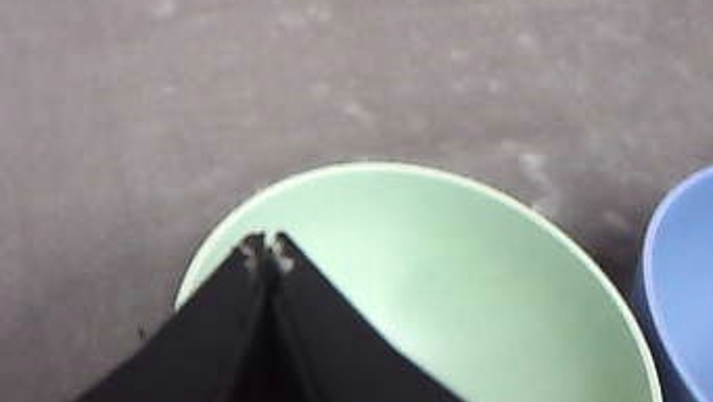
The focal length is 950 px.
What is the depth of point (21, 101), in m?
0.461
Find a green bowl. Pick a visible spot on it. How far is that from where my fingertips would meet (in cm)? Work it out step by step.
Where the fingertips would meet: pixel (266, 264), depth ~ 13.3 cm
Green bowl: pixel (475, 285), depth ~ 35.0 cm
Forward = object depth - fingertip depth = 35.0 - 13.3 = 21.7 cm
Right of the fingertips ~ 7.7 cm
Down from the fingertips ~ 5.2 cm
Distance = sqrt(forward**2 + right**2 + down**2) = sqrt(21.7**2 + 7.7**2 + 5.2**2) = 23.6 cm
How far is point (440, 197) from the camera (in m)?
0.349
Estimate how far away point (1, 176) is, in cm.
42.5
